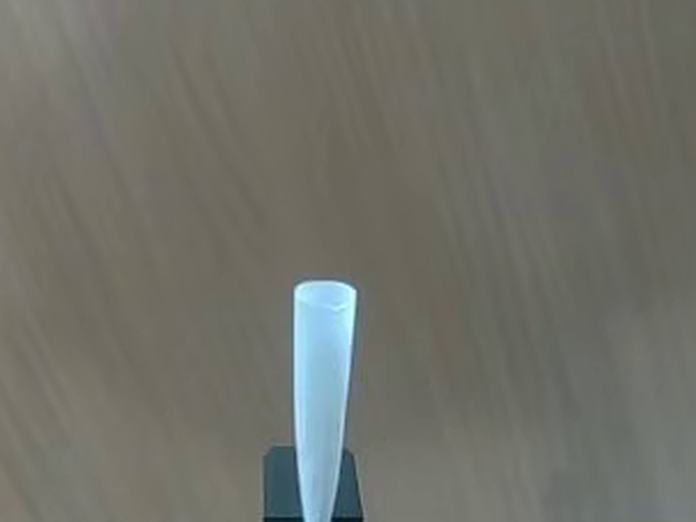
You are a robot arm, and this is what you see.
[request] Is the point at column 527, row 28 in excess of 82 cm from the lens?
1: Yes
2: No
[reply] 2
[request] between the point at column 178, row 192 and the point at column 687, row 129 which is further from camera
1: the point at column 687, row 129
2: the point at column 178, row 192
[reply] 1
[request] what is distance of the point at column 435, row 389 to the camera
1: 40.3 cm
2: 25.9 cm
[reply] 1
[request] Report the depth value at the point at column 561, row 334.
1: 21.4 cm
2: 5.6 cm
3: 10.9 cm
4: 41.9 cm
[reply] 4
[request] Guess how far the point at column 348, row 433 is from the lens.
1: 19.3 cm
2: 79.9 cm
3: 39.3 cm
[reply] 3
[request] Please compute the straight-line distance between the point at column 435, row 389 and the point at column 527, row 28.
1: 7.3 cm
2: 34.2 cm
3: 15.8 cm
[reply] 3
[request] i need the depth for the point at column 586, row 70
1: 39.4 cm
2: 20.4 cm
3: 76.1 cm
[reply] 1
